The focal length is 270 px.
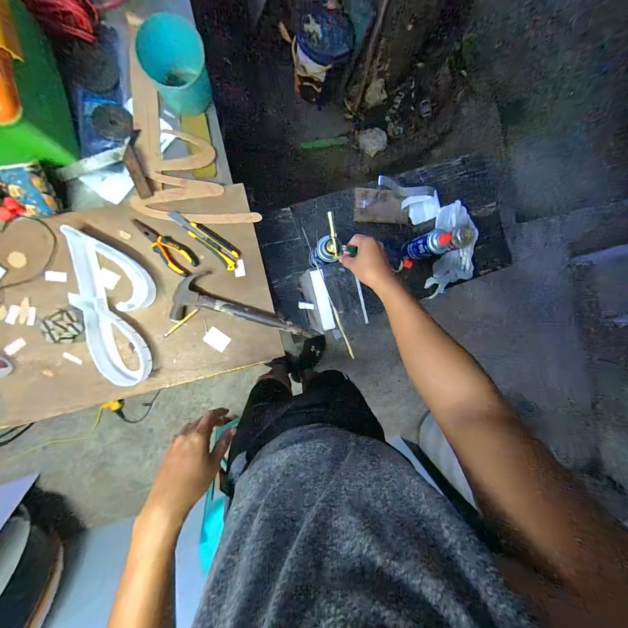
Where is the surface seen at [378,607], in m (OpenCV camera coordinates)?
(0.046, 0.209, 0.192)

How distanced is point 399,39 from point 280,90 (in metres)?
0.532

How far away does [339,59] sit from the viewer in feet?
3.575

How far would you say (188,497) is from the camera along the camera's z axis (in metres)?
0.344

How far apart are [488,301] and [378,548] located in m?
1.020

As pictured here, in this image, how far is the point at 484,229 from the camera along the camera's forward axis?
96.1cm

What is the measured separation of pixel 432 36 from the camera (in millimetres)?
1134

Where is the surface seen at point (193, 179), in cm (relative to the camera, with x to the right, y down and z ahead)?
(-27.9, -31.3, 62.5)

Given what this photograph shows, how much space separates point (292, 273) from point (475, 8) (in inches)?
51.81

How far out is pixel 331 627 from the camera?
18.8 centimetres

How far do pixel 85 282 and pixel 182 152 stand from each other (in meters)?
0.360

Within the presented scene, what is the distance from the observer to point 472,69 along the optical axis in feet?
3.817

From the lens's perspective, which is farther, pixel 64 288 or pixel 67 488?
pixel 67 488

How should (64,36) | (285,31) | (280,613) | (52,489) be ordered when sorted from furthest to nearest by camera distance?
(52,489) → (285,31) → (64,36) → (280,613)

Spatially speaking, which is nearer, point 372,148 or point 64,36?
point 64,36

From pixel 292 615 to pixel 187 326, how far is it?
538 mm

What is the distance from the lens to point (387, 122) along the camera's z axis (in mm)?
1332

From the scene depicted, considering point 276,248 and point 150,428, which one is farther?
point 150,428

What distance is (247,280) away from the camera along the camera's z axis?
636mm

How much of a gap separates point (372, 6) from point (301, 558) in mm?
1526

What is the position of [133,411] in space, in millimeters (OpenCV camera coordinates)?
(-869, 473, 1301)

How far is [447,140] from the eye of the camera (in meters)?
1.344

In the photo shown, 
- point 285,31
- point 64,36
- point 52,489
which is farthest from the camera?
point 52,489
